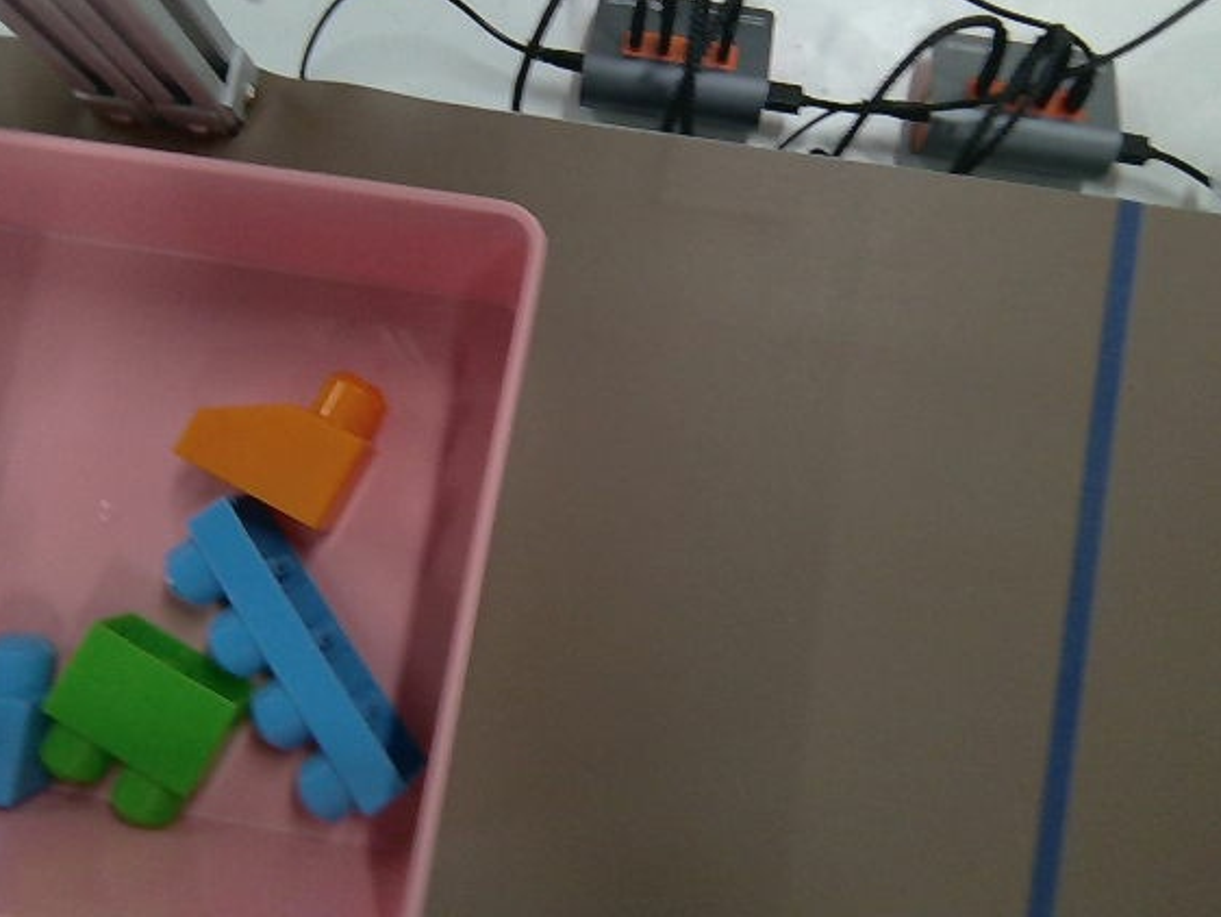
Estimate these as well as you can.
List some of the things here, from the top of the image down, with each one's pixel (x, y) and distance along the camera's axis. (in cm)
orange toy block: [300, 461], 37.8 cm
blue toy block: [277, 620], 37.3 cm
green toy block: [135, 696], 37.0 cm

